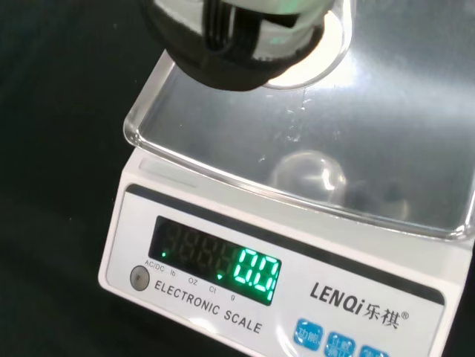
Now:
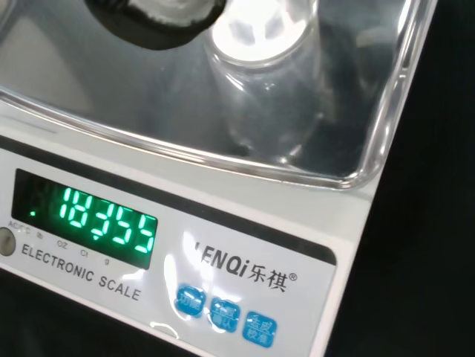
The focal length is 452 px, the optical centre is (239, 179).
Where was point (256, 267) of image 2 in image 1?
[371, 306]
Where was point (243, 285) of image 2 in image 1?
[358, 321]
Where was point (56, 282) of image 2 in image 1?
[184, 314]
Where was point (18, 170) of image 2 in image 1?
[158, 217]
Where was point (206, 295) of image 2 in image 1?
[323, 330]
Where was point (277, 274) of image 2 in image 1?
[390, 313]
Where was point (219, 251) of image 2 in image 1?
[337, 291]
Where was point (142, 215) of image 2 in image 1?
[264, 258]
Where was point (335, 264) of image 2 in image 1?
[443, 304]
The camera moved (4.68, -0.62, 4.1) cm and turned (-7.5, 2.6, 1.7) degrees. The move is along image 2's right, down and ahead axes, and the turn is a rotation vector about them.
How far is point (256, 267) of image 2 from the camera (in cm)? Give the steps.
Match in image 1: (371, 306)
Lens distortion: small
Without the rotation = (371, 306) rotated by (7.5, -2.6, -1.7) degrees = (348, 239)
Shift in x = 348 - 256 = 92 px
Pixels from centre = 348 - 239 = 109 px
Depth = (focal length * move right - pixels from centre * move ahead) / shift = (452 * 4.68 - 109 * 4.1) / 92 = (2115.36 - 446.9) / 92 = 1668.46 / 92 = 18.1 cm
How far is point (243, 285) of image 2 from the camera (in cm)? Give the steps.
Match in image 1: (358, 321)
Lens distortion: small
Without the rotation = (358, 321) rotated by (7.5, -2.6, -1.7) degrees = (336, 254)
Shift in x = 336 - 243 = 93 px
Pixels from centre = 336 - 239 = 97 px
Depth = (focal length * move right - pixels from centre * move ahead) / shift = (452 * 4.68 - 97 * 4.1) / 93 = (2115.36 - 397.7) / 93 = 1717.66 / 93 = 18.5 cm
